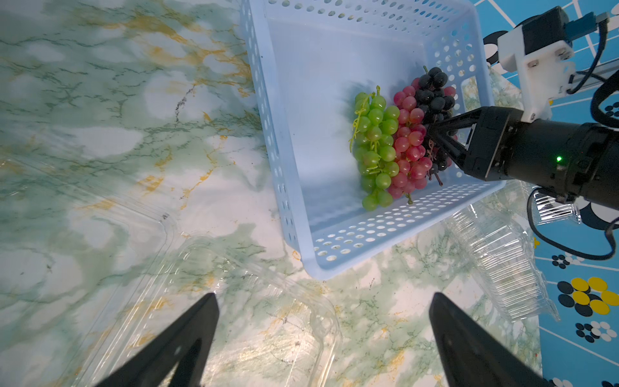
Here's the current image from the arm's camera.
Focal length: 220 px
Need the left-right offset of the blue basket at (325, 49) wrt the fingertips. I need it in meters. right: 0.007
